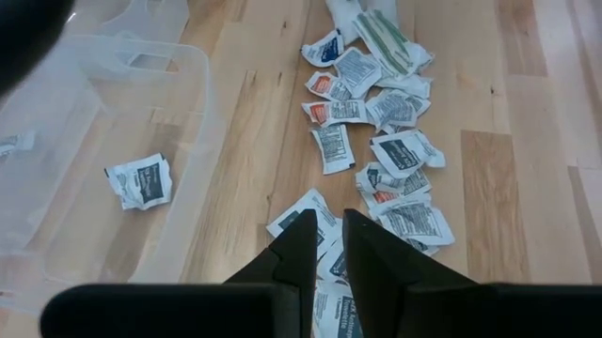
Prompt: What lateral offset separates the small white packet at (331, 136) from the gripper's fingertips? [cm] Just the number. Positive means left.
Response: -1.5

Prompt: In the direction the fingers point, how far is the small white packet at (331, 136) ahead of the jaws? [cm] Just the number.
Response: 17.7

